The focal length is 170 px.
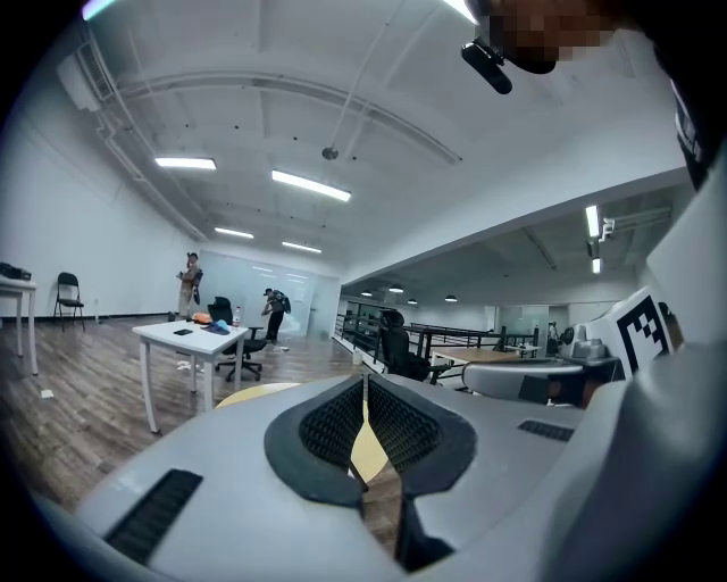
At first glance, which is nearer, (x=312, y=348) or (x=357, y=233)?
(x=312, y=348)

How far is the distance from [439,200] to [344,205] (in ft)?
8.05

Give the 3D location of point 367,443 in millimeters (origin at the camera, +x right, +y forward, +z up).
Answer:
(8, 437, -484)

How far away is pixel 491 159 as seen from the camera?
1.50 metres

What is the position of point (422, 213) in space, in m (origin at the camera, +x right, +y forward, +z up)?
(0.961, 2.676, 1.304)

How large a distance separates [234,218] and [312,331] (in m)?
4.76

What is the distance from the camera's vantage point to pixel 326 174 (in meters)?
3.02

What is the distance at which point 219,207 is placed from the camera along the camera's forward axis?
13.720ft

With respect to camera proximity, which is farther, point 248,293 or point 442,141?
point 248,293

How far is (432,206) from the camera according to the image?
245.8 cm

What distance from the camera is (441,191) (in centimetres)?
229.7

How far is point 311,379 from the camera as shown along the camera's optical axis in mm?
2414

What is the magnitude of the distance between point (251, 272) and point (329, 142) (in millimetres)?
4758

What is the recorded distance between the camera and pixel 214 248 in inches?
185.07

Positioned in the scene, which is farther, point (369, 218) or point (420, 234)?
point (369, 218)

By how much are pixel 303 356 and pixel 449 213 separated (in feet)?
12.42

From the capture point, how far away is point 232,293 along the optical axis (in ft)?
15.96
